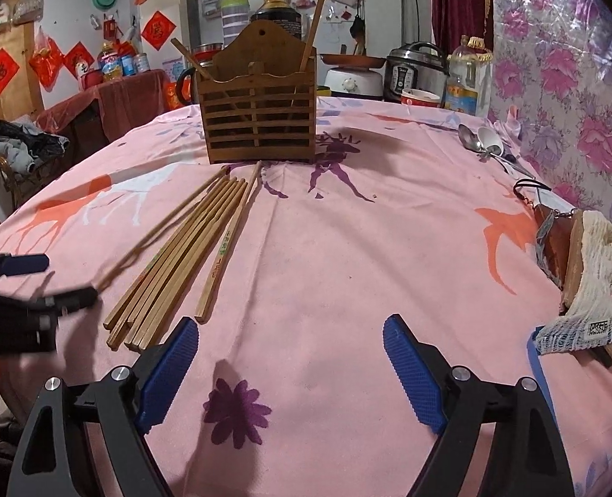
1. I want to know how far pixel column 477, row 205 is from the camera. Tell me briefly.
Roughly 9.5 inches.
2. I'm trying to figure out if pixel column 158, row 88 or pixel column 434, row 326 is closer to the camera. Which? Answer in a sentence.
Pixel column 434, row 326 is closest.
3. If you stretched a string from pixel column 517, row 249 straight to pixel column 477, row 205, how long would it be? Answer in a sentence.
The distance is about 2.9 inches.
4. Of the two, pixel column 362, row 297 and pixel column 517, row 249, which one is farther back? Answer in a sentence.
That would be pixel column 517, row 249.
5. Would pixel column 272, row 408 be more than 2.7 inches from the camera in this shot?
yes
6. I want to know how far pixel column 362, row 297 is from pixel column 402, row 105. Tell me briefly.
Straight line: 26.9 inches.
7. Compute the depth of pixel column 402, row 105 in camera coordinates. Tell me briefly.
Estimated at 24.9 inches.
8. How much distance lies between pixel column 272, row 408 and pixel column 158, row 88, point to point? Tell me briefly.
94.8 inches or so.
